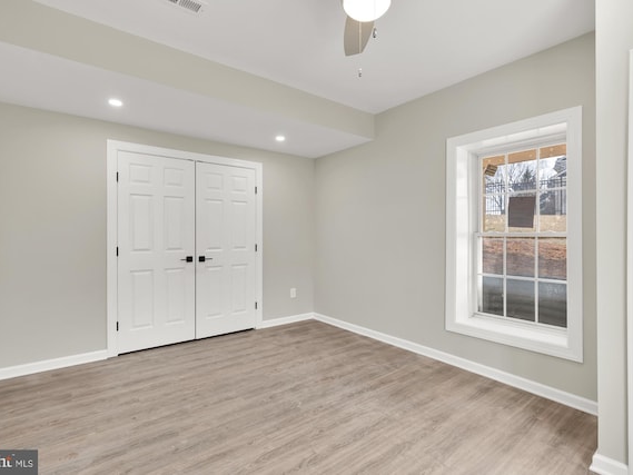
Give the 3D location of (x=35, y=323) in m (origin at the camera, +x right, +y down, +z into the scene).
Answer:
(-2.61, 0.79, 3.05)

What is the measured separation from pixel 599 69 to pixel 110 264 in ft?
13.8

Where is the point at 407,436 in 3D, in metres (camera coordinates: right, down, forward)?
(0.58, 1.27, 2.10)

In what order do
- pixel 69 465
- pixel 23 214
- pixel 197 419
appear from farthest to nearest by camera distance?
1. pixel 23 214
2. pixel 197 419
3. pixel 69 465

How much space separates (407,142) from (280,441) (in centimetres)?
306

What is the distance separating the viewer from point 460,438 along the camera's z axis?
208 cm

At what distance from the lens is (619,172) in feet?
5.64

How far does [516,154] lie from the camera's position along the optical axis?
10.1ft

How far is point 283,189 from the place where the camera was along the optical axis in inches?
185

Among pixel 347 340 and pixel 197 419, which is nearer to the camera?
pixel 197 419

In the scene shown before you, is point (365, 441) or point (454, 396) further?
point (454, 396)

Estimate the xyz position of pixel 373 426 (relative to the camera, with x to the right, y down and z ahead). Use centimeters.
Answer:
(38, 127, 221)

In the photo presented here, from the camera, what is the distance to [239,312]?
4322mm

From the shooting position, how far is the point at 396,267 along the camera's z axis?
379cm

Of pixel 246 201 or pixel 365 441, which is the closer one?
pixel 365 441

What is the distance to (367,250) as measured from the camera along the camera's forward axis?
4.17 m

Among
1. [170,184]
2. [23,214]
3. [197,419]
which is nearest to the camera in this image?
[197,419]

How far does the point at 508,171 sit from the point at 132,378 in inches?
156

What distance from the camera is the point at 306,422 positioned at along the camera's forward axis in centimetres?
226

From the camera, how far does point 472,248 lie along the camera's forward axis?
132 inches

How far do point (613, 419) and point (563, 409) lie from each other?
0.76 meters

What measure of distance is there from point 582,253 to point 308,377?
2390 mm

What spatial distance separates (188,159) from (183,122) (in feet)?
1.81
